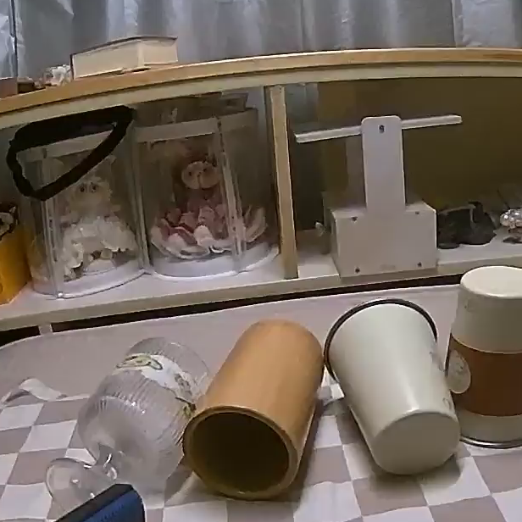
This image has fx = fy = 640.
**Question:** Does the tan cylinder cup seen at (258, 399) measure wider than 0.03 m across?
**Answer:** Yes.

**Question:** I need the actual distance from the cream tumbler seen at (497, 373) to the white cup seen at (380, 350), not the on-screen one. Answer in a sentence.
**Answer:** I get 0.079 m.

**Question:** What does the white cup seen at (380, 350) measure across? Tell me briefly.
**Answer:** Something like 0.065 m.

